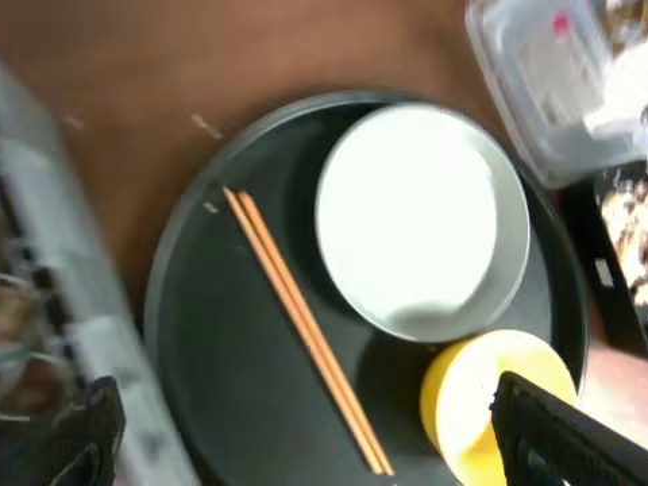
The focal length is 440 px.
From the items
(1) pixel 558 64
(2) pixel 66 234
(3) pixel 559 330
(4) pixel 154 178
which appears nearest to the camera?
(2) pixel 66 234

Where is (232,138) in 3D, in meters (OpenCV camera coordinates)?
(-0.070, -0.080, 0.335)

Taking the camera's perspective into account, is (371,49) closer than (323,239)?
No

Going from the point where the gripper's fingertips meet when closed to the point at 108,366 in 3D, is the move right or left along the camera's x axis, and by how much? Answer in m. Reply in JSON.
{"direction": "left", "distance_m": 0.101}

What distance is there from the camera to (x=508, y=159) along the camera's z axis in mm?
384

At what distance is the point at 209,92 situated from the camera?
1.094 ft

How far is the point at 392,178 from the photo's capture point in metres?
0.37

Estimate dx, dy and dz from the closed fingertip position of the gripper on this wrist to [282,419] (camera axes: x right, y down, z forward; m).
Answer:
(-0.027, 0.096, 0.226)

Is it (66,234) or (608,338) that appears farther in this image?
(608,338)

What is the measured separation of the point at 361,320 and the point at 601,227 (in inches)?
8.89

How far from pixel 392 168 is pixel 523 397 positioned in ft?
0.97

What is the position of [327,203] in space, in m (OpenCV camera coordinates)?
(0.002, -0.031, 0.340)

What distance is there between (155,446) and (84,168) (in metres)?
0.19

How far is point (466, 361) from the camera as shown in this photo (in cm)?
34.3

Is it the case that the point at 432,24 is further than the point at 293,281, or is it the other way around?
the point at 432,24

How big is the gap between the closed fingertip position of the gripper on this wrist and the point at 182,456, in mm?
206

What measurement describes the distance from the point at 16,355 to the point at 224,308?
0.439ft

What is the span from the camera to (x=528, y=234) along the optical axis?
0.38 metres

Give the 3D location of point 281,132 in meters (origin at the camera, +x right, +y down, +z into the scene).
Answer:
(-0.033, -0.085, 0.340)

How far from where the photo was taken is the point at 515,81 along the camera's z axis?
0.40 metres

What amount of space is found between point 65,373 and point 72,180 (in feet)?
0.42

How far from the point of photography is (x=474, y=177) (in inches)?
15.28

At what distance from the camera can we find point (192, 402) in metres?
0.30

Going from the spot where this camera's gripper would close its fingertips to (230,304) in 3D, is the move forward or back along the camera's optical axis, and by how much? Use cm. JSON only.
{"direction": "forward", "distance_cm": 22.3}

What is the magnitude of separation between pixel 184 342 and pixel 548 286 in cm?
31.7

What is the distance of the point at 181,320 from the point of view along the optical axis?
0.31 metres

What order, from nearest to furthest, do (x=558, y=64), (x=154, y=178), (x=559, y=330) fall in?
(x=154, y=178)
(x=558, y=64)
(x=559, y=330)
